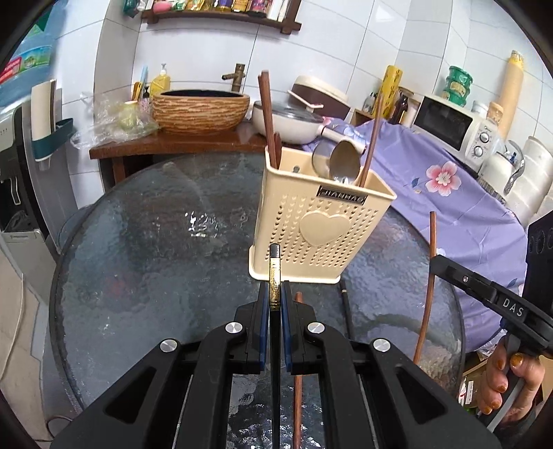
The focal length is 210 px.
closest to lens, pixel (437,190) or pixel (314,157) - Pixel (314,157).
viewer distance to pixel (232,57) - 0.755m.
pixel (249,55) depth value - 0.770m.
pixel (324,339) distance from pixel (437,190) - 0.867m.
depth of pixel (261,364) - 0.066m.
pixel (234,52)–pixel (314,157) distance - 0.976m.
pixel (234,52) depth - 0.737m.
